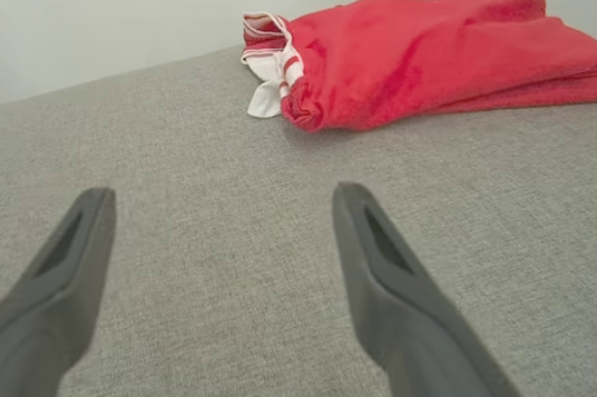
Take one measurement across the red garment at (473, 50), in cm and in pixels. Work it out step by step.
Real size ≈ 20.3 cm
Edges: (260, 76), (589, 36)
Apparent size = √((589 − 260)² + (76 − 36)²) = 331 px
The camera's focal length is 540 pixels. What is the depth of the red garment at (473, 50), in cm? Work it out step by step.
Distance = focal length × real size ÷ apparent size = 540 × 20.3 ÷ 331 = 33.1 cm
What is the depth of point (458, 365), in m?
0.07
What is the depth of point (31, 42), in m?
0.58
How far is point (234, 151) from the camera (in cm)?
30.8
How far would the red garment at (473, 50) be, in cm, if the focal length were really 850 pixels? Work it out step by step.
Distance = focal length × real size ÷ apparent size = 850 × 20.3 ÷ 331 = 52.1 cm
